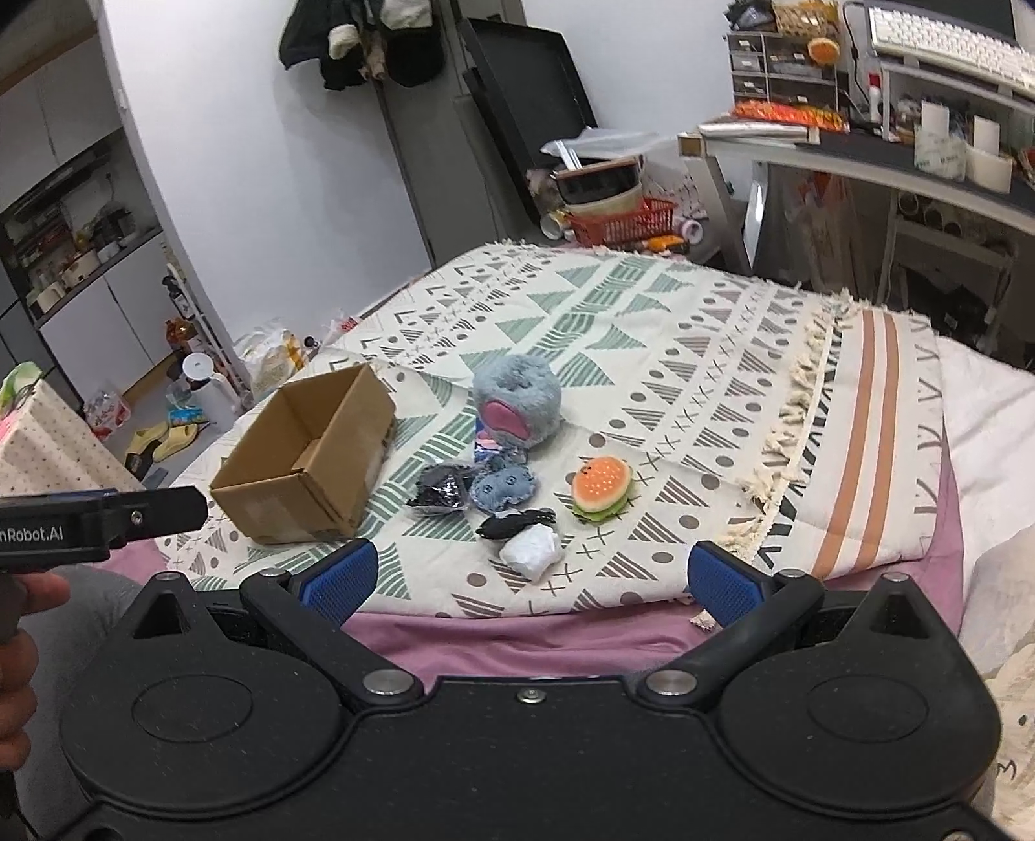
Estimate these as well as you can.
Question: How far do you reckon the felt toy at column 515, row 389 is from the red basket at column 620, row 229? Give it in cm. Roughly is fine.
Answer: 51 cm

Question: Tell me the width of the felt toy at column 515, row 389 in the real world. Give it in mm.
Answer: 86 mm

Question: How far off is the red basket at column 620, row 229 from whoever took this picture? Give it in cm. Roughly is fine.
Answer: 83 cm

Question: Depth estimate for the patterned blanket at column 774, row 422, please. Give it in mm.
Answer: 460 mm

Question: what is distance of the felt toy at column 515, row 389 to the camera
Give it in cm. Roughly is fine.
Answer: 48 cm

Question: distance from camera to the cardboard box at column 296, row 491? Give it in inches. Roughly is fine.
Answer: 16 in

